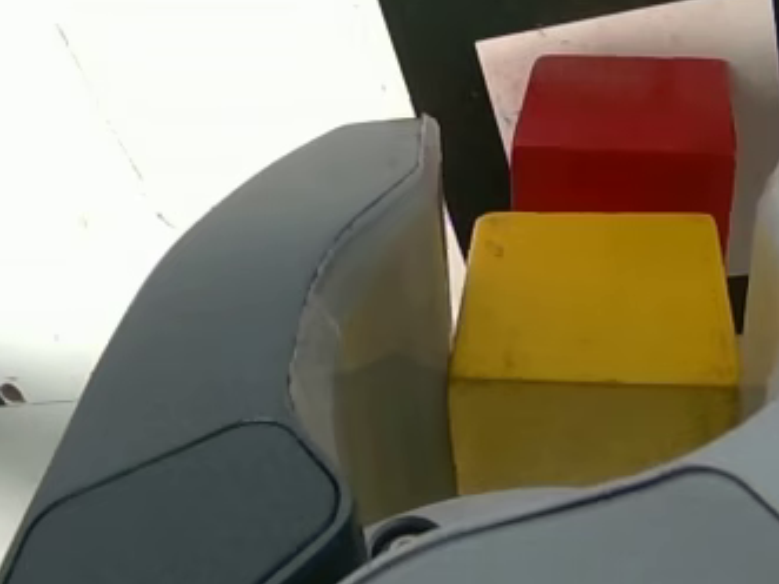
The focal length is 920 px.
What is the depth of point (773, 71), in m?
0.190
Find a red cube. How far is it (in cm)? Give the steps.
Pixel: (617, 130)
Edge pixels: (518, 120), (735, 154)
Apparent span = √((735 − 518)² + (154 − 120)²) = 220 px
Physical span ≈ 4.0 cm
Distance = focal length × physical span ÷ apparent span = 920 × 4.0 ÷ 220 = 16.7 cm
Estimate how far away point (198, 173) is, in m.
0.233
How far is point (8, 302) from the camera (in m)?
0.273
